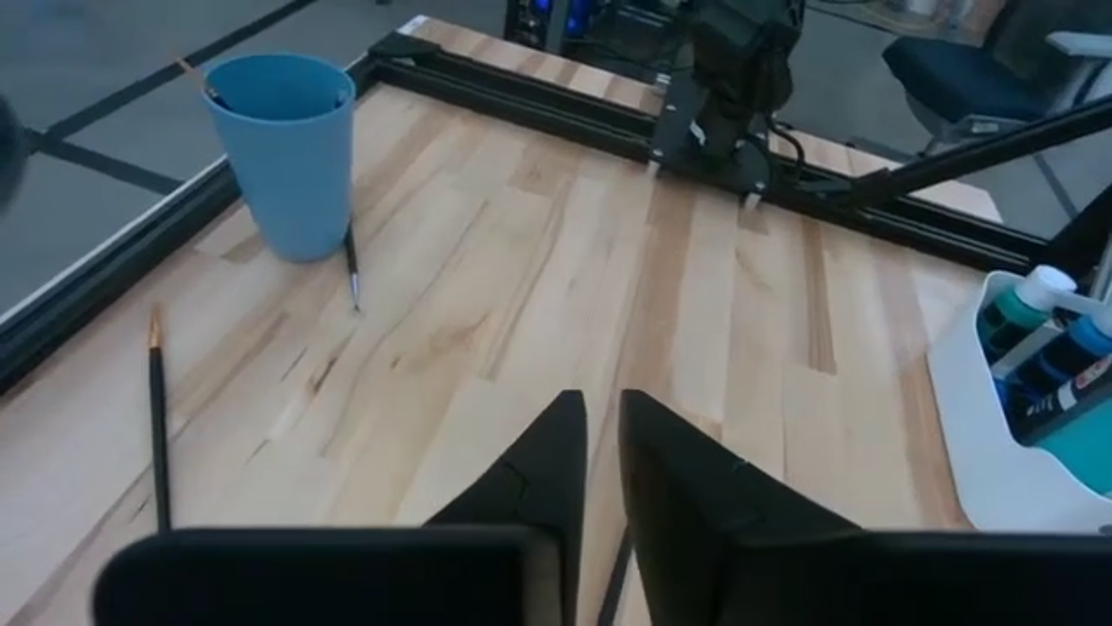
Lengthwise, the blue cup at 310,138 comes in at around 13.1 cm.
